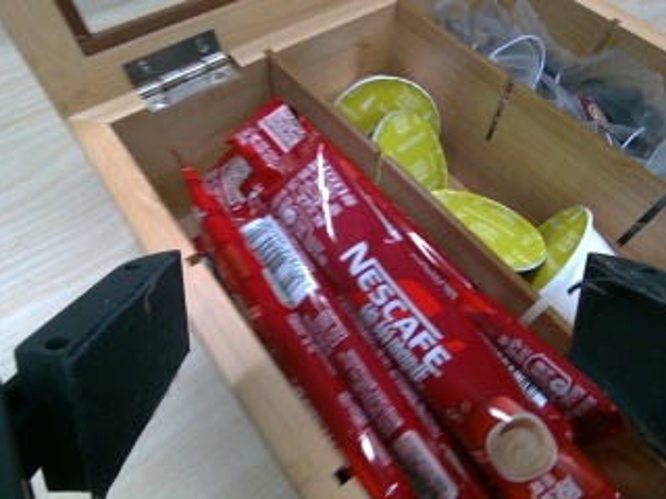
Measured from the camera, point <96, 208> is 23.3 centimetres away.
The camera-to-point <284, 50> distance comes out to 18.7 centimetres.
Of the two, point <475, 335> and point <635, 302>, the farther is point <475, 335>.
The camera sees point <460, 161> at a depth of 22.3 centimetres.
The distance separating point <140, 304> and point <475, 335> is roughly 8.1 centimetres.
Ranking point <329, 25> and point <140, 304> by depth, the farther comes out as point <329, 25>.
